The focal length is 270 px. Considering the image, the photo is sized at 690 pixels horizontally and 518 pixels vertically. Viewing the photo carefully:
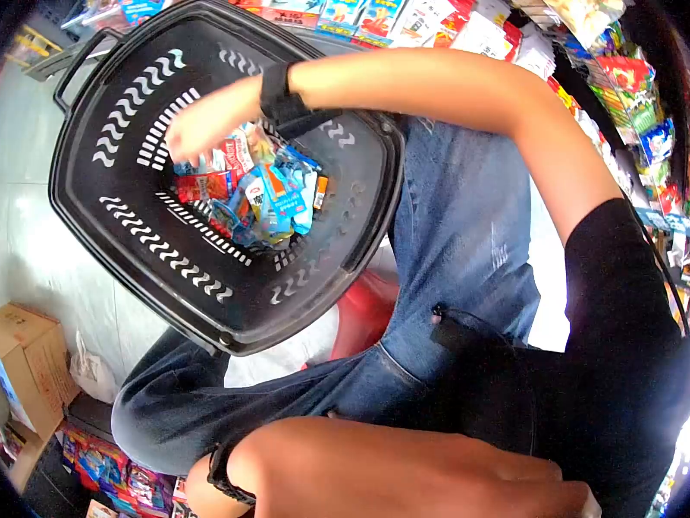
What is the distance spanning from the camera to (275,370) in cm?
74.0

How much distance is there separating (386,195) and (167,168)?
0.527 m

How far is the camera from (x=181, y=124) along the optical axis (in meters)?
0.205

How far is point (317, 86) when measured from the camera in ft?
0.565

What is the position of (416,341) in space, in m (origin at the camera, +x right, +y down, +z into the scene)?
(0.080, 0.093, 0.280)

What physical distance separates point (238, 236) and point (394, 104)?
19.42 inches

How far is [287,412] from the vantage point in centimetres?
24.9

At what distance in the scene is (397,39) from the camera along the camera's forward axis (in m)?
0.433

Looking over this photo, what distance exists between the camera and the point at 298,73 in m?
0.166

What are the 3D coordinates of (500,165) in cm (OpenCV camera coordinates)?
(15.1, -9.2, 21.4)

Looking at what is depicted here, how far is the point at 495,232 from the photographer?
24.3 centimetres

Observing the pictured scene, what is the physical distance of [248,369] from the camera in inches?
28.33

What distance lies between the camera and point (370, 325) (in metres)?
0.454

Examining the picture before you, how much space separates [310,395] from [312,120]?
29.2 cm

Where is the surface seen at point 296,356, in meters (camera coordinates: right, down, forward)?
(-0.145, 0.292, 0.750)
